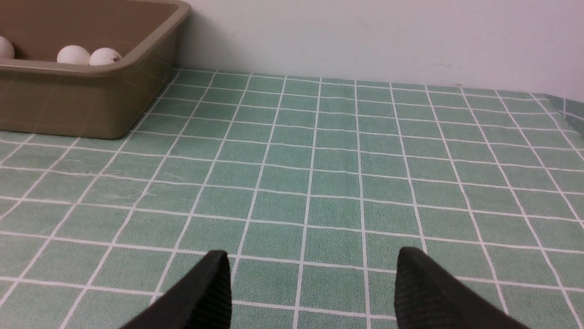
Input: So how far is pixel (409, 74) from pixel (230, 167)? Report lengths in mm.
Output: Best guess: 303 mm.
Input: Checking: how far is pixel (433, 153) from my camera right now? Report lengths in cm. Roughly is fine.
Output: Estimated at 44 cm.
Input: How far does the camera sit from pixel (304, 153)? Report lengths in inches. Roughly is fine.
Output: Its depth is about 17 in.
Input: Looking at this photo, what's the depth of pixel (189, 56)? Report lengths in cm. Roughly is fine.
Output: Maybe 58 cm.
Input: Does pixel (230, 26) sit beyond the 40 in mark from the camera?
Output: No
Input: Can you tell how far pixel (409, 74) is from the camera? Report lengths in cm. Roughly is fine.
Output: Its depth is about 57 cm.
